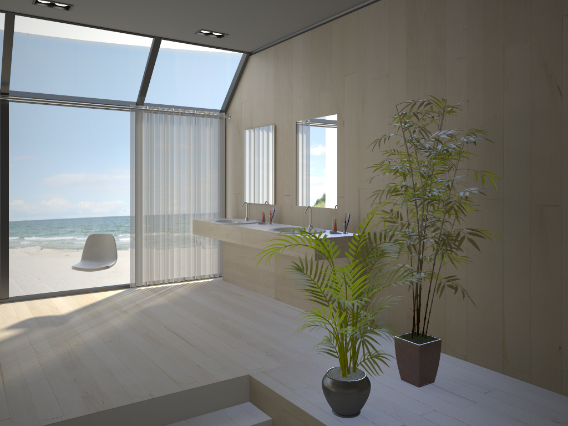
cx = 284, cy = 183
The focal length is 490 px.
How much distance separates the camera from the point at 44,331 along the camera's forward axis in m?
4.00

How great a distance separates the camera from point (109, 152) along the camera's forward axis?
49.9 feet

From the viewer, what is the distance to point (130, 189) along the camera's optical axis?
18.3 feet

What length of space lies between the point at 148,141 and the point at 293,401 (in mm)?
3815

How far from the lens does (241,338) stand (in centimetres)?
385

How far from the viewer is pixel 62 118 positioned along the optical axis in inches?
577

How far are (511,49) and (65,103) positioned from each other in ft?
14.0

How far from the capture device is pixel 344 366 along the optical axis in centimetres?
256

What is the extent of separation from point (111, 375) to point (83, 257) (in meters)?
2.31

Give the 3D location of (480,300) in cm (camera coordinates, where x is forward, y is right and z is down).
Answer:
(327, 131, 78)

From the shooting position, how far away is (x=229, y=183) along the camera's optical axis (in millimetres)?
6247

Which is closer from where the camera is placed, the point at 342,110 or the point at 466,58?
the point at 466,58

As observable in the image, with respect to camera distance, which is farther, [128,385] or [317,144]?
[317,144]

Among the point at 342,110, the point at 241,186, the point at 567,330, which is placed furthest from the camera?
the point at 241,186

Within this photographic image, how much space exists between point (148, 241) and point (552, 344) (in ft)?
14.0

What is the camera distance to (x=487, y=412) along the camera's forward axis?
2609 mm

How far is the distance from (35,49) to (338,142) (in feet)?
42.7

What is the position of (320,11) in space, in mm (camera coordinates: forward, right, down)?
(4402, 326, -1543)

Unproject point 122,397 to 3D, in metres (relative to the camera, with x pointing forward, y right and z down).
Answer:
(2.79, -0.91, 1.21)

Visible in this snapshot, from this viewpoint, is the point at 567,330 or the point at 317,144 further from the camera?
the point at 317,144

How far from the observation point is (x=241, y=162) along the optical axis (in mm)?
6007

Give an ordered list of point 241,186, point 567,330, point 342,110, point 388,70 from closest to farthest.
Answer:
point 567,330, point 388,70, point 342,110, point 241,186

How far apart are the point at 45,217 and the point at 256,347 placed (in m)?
12.8
